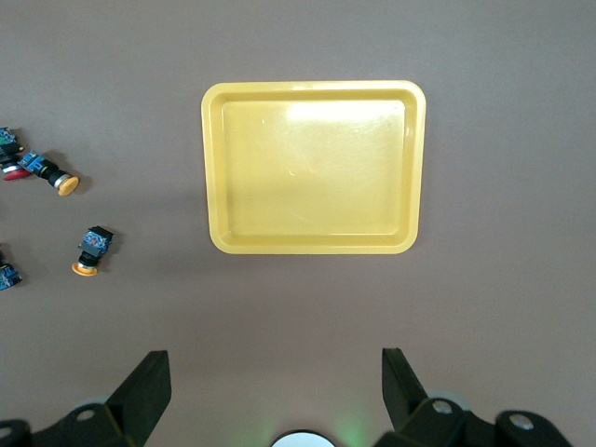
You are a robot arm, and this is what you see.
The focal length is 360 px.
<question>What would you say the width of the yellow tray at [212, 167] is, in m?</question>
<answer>0.333 m</answer>
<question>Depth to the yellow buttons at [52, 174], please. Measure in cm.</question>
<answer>56.9 cm</answer>
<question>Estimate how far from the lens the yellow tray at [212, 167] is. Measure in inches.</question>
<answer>22.0 in</answer>
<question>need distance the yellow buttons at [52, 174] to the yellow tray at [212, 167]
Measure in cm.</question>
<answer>26.0 cm</answer>
